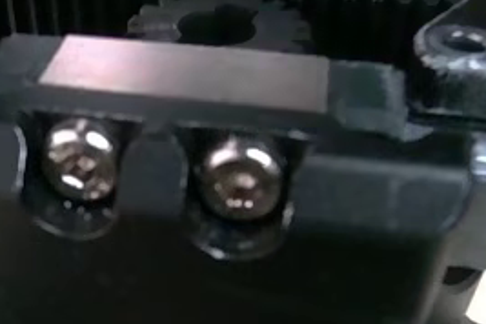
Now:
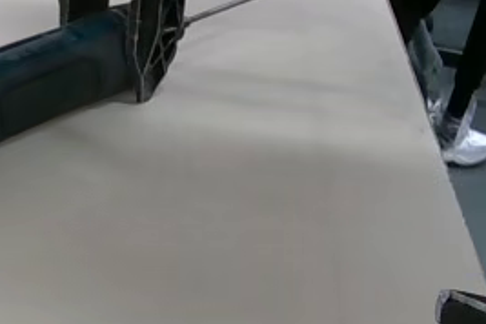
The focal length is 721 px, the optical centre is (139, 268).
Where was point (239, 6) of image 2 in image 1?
out of view
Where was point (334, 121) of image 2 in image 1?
out of view
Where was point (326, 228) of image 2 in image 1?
out of view
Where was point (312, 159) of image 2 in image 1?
out of view
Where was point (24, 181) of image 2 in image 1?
hidden
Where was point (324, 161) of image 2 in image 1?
out of view
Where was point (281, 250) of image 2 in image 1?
out of view
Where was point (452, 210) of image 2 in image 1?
out of view
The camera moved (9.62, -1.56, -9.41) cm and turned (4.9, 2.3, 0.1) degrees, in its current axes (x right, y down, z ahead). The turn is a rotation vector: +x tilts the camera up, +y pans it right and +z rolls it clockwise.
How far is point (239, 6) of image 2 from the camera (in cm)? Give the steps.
Match in image 1: out of view, so can't triangulate
Depth ~ 45.6 cm
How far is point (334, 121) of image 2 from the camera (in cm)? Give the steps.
Match in image 1: out of view, so can't triangulate
Depth ~ 33.9 cm
